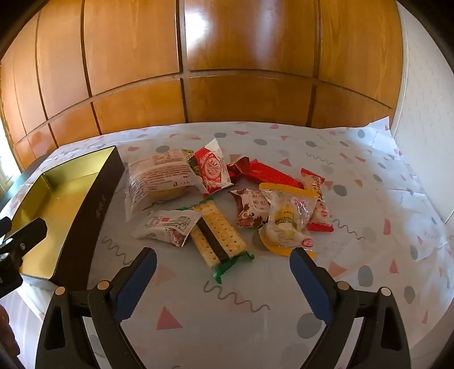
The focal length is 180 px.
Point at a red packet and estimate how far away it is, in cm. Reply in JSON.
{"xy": [208, 156], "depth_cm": 26.5}
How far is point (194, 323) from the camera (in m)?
0.131
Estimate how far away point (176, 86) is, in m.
0.434
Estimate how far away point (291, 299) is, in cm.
14.5
